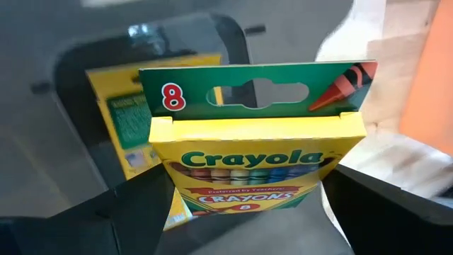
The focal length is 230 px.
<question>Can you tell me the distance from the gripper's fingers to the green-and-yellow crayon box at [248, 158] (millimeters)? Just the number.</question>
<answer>31</answer>
